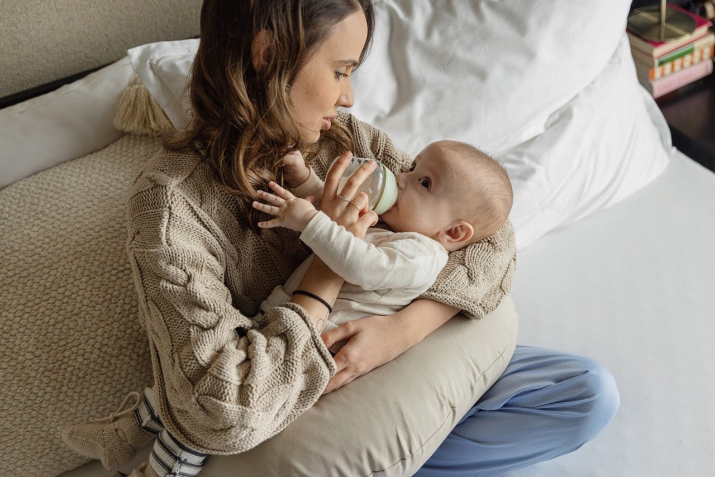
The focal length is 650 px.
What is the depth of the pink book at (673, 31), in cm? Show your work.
Opposite edges: (631, 45), (700, 16)
Physical size ≈ 24.6 cm
Size in pixels = √((700 − 631)² + (45 − 16)²) = 75 px
Distance = focal length × physical size / size in pixels = 650 × 24.6 / 75 = 213.2 cm
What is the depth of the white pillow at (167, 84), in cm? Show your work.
Opposite edges: (177, 40), (177, 130)
Physical size ≈ 19.0 cm
Size in pixels = 130 − 40 = 90 px
Distance = focal length × physical size / size in pixels = 650 × 19.0 / 90 = 137.2 cm
